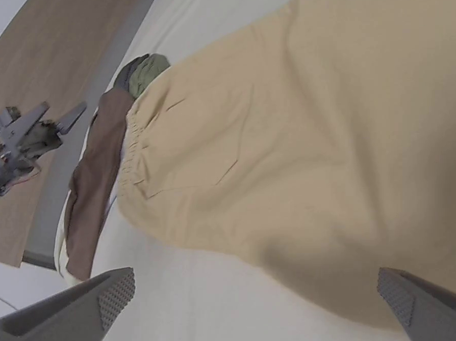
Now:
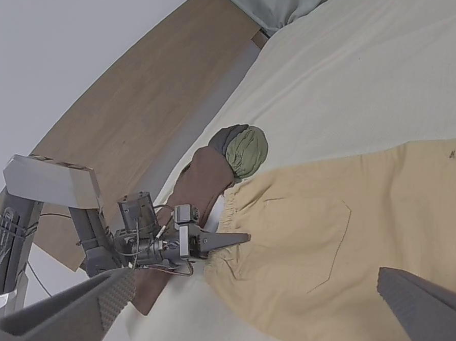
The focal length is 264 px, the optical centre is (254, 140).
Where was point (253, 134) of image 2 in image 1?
[153, 59]
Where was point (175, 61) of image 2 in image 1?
[69, 15]
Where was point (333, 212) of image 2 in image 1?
[234, 92]
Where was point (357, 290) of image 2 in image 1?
[271, 159]
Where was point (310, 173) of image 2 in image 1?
[203, 59]
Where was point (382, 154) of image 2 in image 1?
[274, 15]
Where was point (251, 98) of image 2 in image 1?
[151, 31]
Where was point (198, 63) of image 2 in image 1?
[94, 13]
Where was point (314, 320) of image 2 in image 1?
[229, 208]
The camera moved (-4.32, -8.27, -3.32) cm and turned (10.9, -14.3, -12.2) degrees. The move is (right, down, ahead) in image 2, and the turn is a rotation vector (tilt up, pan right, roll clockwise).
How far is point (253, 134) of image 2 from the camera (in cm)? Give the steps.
Match in image 1: (153, 59)
Lens distortion: too large to triangulate
Depth by eye ≈ 64.2 cm
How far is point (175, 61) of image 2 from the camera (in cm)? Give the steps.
Match in image 1: (69, 15)
Lens distortion: too large to triangulate
Depth by eye ≈ 117.3 cm
